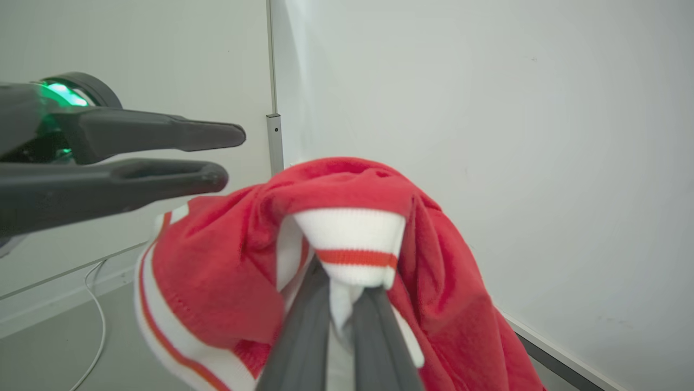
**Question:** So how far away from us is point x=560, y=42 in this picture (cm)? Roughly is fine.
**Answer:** 31

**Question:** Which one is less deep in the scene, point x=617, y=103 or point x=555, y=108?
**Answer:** point x=617, y=103

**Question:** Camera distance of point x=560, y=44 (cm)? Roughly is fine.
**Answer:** 31

